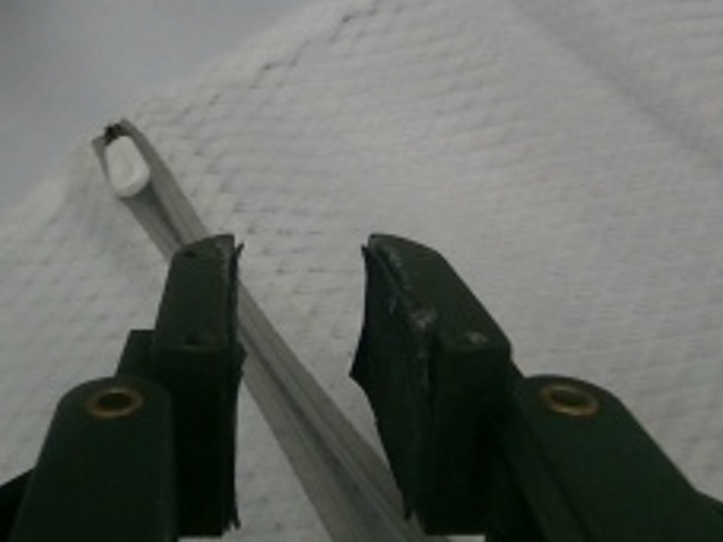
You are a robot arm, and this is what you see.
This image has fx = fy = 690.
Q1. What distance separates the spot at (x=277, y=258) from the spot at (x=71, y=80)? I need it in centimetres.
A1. 9.6 centimetres

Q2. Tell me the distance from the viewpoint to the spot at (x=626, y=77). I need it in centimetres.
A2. 18.5 centimetres

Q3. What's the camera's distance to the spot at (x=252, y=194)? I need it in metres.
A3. 0.176 metres

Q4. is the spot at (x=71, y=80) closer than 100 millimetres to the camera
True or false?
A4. false

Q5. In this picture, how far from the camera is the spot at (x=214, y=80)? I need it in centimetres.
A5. 19.7 centimetres

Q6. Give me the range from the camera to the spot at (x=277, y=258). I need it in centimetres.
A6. 16.7 centimetres

